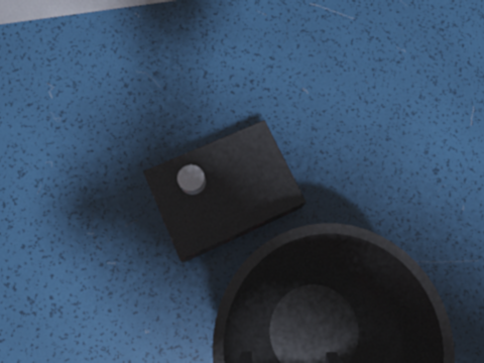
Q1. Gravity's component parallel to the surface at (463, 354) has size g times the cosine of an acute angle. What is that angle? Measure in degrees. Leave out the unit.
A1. 90

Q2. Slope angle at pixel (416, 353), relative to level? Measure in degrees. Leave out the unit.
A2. 71

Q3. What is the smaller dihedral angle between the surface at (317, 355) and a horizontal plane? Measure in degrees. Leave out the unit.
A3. 0

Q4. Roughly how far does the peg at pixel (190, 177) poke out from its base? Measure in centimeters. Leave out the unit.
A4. 0.8

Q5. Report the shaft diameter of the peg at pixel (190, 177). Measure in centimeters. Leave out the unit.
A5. 1.2

